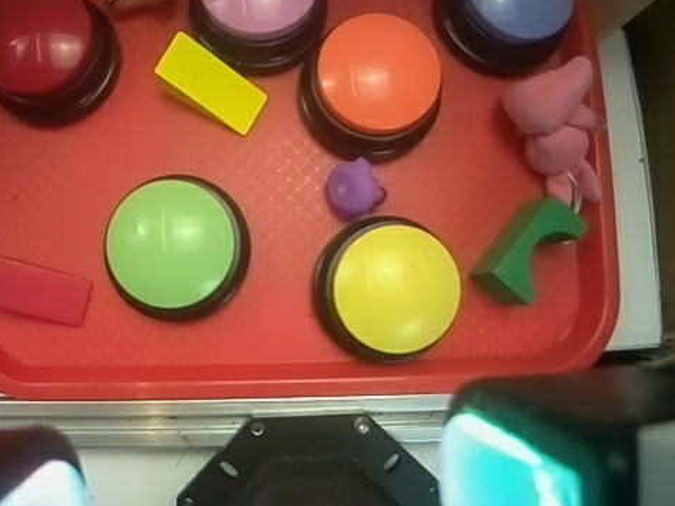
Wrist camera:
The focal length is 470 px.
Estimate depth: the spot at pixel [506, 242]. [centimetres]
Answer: 29.6 cm
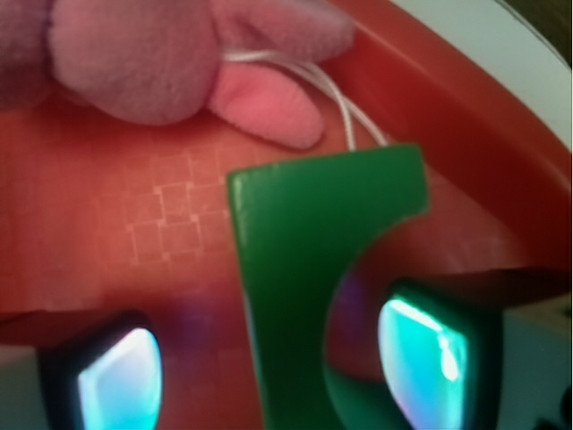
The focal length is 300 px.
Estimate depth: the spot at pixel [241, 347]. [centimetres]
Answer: 7.3 cm
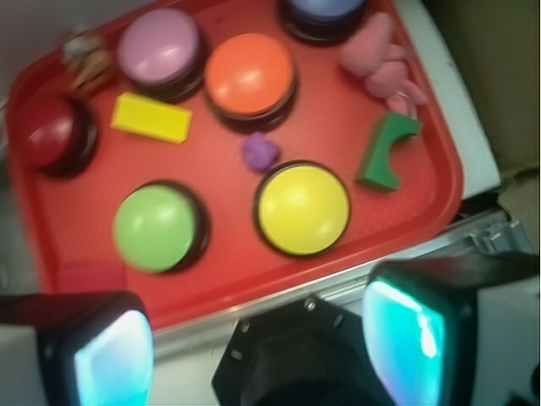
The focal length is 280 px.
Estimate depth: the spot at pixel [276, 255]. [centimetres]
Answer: 26.0 cm
